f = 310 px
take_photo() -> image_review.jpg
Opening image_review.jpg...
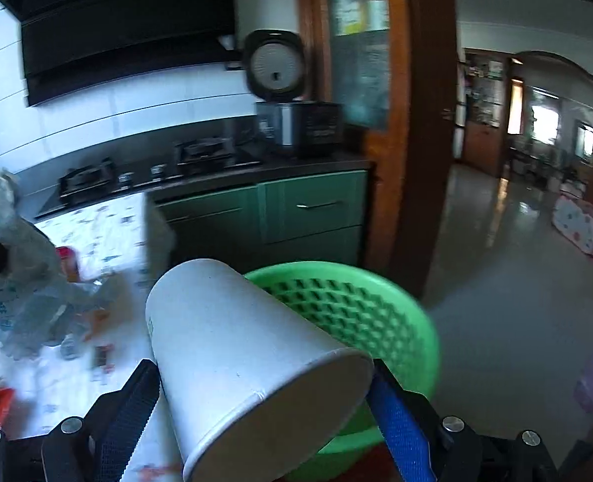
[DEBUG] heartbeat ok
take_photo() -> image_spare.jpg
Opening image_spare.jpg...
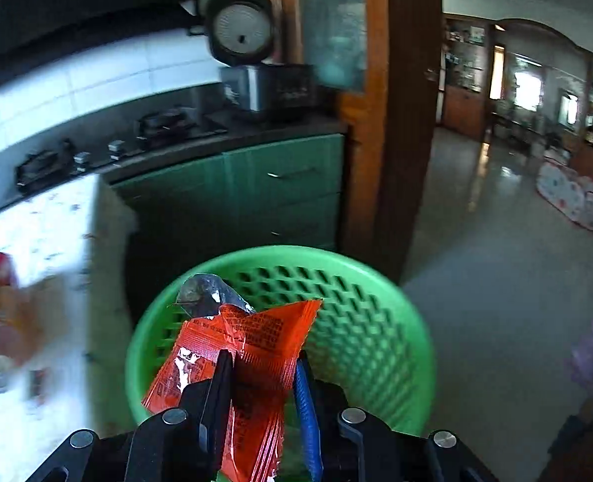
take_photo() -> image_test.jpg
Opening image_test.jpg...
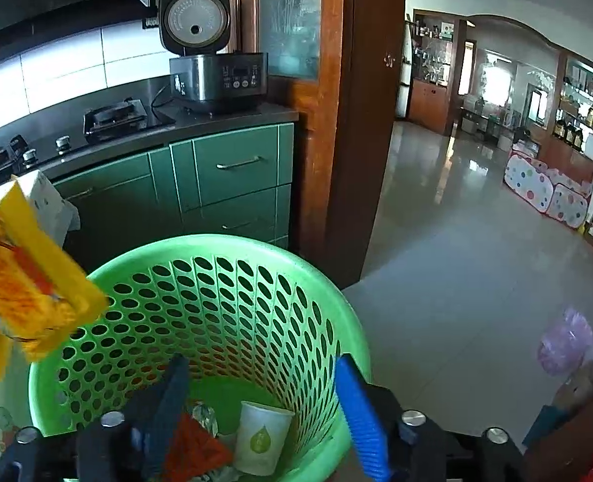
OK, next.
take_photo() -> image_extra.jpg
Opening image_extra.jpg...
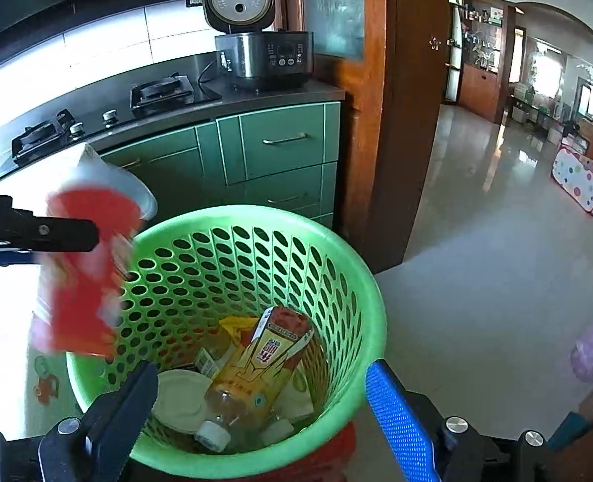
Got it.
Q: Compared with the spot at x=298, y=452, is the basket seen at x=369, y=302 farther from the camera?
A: yes
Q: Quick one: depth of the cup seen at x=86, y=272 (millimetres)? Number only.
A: 148
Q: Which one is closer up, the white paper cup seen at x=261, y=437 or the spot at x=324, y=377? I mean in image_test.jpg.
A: spot at x=324, y=377
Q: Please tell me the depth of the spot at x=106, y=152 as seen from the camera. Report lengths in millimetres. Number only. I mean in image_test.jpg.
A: 633
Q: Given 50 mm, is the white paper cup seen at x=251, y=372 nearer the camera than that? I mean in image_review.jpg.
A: no
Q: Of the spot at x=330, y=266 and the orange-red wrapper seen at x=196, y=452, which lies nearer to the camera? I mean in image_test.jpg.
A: orange-red wrapper seen at x=196, y=452
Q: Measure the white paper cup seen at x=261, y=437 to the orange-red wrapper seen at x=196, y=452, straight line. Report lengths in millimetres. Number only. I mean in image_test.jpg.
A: 78
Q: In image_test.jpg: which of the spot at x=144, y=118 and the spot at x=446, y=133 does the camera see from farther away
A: spot at x=446, y=133
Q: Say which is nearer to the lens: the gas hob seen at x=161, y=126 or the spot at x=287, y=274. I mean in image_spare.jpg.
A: spot at x=287, y=274
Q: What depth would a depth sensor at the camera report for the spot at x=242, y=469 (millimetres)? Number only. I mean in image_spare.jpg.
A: 90
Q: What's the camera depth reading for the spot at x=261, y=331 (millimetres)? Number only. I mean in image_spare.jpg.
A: 120
